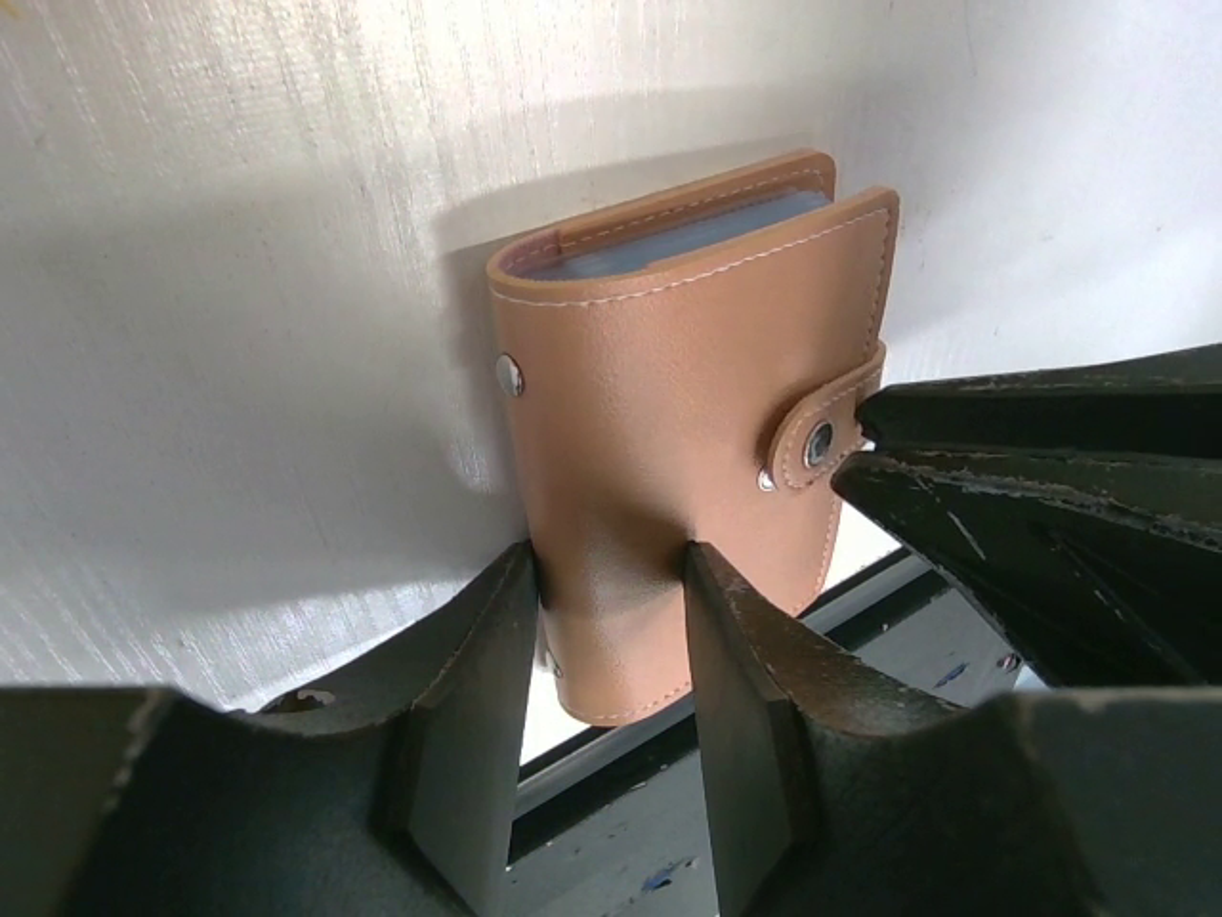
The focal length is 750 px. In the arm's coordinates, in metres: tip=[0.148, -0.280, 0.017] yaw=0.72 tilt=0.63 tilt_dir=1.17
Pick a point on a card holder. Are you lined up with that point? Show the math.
Card holder: pixel (684, 373)
Going straight down, the gripper lands at: (606, 556)
Offset right in the picture ~ 0.010 m
Offset up in the picture ~ 0.043 m
Picture right, in the arm's axes = (cos(yaw), sin(yaw)) = (cos(0.72), sin(0.72)) = (0.752, 0.659)
Picture up, in the arm's axes = (-sin(yaw), cos(yaw)) = (-0.659, 0.752)
Move = offset right * picture right + offset up * picture up = 0.010 * (0.752, 0.659) + 0.043 * (-0.659, 0.752) = (-0.021, 0.039) m
Target = tip + move = (0.148, -0.280) + (-0.021, 0.039) = (0.127, -0.241) m
Distance to move = sqrt((-0.021)**2 + 0.039**2) = 0.044 m
Lined up (within 0.02 m)? 0.044 >= 0.02, so no
